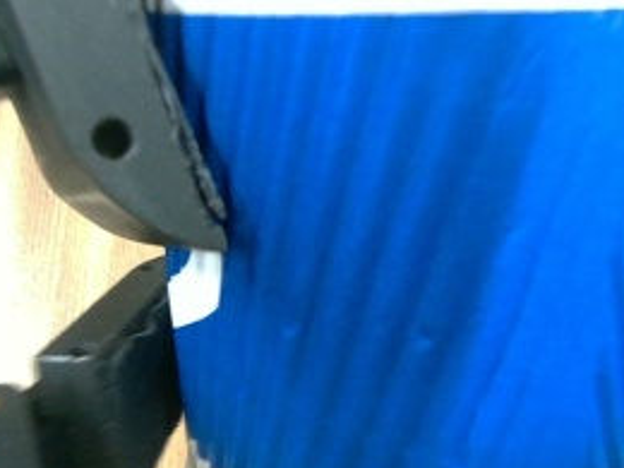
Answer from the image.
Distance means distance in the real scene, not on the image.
distance from the point at 39,298 to the point at 90,248 is roughly 2.0 centimeters
The estimated depth of the point at 46,262 from the camera is 16.0 centimeters.
The camera sees the point at 20,20 at a depth of 3.9 centimeters.
The distance from the camera to the point at 22,174 is 17.6 centimeters.
Relative to the camera, the point at 63,241 sits at a depth of 16.4 centimeters.
In camera coordinates, the point at 39,298 has a depth of 15.4 centimeters.
